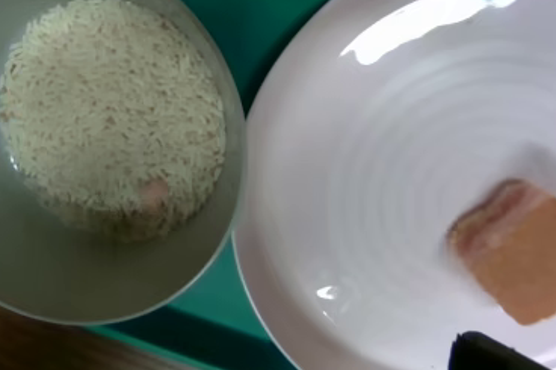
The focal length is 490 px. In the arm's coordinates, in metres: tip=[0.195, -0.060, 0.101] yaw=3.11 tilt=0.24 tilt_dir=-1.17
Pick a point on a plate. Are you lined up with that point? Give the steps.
Plate: pixel (493, 65)
Going straight down, the gripper lands at: (234, 239)
Error right in the image ≈ 0.085 m
Error up in the image ≈ 0.055 m
Image right, in the arm's axes = (cos(yaw), sin(yaw)) = (cos(3.11), sin(3.11)) = (-1.000, 0.032)
Image up, in the arm's axes = (-sin(yaw), cos(yaw)) = (-0.032, -1.000)
Move = error right * image right + error up * image up = 0.085 * (-1.000, 0.032) + 0.055 * (-0.032, -1.000) = (-0.087, -0.052) m
Target = tip + move = (0.195, -0.060) + (-0.087, -0.052) = (0.108, -0.112) m
Distance to move = sqrt((-0.087)^2 + (-0.052)^2) = 0.101 m
Lined up (within 0.02 m)? 0.101 >= 0.02, so no
